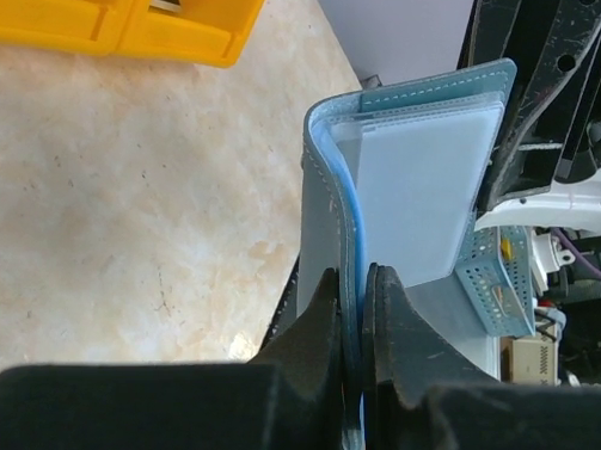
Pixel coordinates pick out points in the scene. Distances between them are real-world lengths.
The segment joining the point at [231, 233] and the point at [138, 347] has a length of 12 cm.
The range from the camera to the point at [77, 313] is 29 cm.
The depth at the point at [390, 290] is 12 cm.
